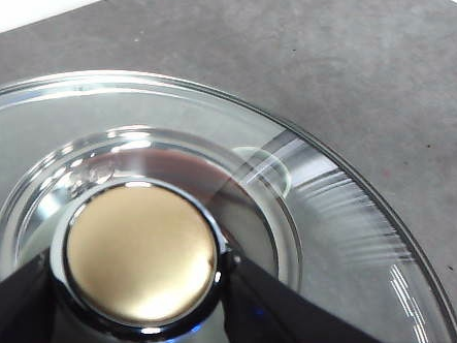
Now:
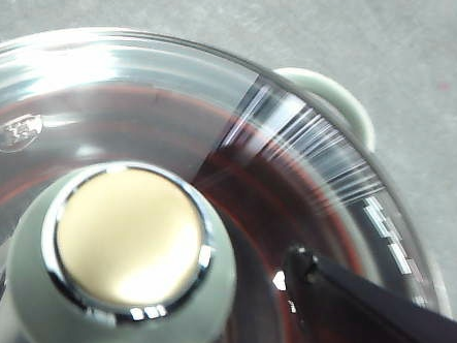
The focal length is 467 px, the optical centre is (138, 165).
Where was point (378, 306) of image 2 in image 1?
on the gripper
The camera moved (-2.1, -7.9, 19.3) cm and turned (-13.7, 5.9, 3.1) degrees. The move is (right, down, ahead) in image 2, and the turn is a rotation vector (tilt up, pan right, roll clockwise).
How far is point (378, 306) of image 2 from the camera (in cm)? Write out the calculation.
In image 1: it moves with the camera, so can't triangulate
Depth ≈ 9.4 cm
